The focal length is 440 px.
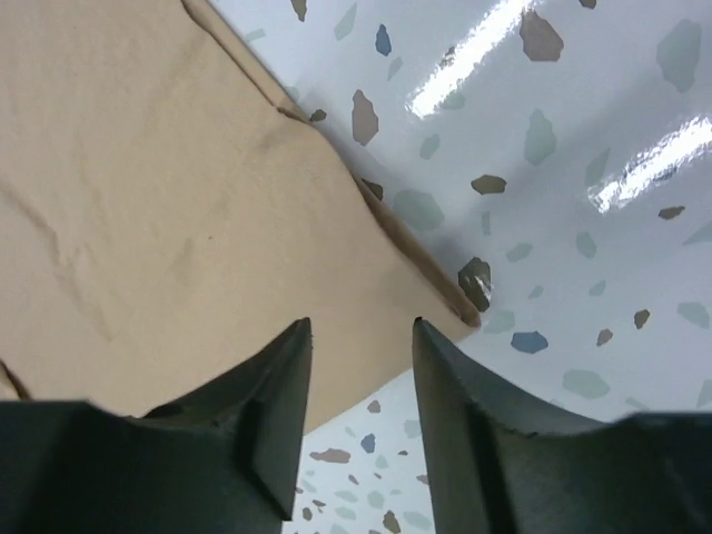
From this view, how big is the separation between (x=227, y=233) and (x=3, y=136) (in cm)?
17.7

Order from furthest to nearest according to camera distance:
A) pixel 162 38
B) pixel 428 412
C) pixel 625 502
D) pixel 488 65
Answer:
pixel 162 38, pixel 488 65, pixel 428 412, pixel 625 502

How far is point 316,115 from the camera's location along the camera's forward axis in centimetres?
19.8

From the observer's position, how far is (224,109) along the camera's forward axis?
214 mm

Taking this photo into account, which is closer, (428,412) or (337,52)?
(428,412)

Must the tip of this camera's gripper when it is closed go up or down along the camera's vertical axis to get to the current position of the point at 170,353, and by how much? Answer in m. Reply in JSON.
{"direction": "down", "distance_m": 0.037}

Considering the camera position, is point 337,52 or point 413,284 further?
point 413,284

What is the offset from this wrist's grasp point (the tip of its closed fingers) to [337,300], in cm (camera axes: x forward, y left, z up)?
(8.4, 1.3, 0.4)

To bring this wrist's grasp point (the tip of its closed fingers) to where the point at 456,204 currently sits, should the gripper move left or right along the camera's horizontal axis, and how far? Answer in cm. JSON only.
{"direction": "right", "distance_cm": 4.1}

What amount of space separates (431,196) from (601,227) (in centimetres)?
6.9

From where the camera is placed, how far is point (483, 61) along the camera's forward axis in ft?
0.541

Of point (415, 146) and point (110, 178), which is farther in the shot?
point (110, 178)

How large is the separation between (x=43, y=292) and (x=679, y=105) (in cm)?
40.7

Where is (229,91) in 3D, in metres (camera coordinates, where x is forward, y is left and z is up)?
(0.210, 0.065, 0.088)

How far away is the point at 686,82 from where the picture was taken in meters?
0.145

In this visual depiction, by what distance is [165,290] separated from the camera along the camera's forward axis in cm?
28.1

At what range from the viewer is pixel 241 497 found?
0.066 meters

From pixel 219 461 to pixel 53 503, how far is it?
0.025 metres

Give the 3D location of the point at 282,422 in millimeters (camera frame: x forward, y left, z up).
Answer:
(90, 17, -30)

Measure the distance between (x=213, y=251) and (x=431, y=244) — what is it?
0.423ft

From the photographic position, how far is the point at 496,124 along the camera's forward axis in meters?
0.172

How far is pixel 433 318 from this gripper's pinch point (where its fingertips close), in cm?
7.5

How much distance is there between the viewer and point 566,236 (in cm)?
17.8

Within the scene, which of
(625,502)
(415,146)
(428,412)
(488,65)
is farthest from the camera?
(415,146)

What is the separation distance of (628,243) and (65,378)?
1.398 ft

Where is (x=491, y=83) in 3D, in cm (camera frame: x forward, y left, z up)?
(16.7, -4.8, 7.3)

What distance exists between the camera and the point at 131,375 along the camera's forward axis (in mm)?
332
